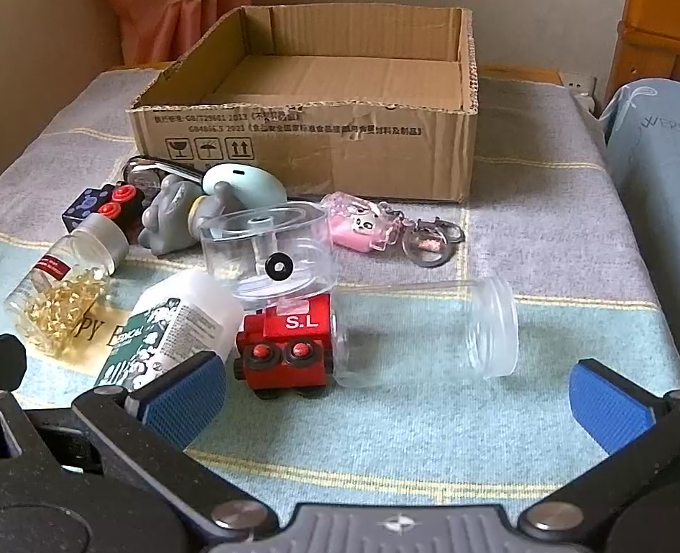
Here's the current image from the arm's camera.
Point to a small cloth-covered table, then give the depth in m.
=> (526, 186), 0.390 m
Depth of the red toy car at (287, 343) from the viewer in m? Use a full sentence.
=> The image puts the red toy car at (287, 343) at a depth of 0.269 m.
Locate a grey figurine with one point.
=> (173, 211)
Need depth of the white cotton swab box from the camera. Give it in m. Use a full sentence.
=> This image doesn't seem to have a white cotton swab box in it.
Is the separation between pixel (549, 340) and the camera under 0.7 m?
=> yes
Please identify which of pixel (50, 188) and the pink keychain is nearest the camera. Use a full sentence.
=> Between pixel (50, 188) and the pink keychain, the one closer to the camera is the pink keychain.
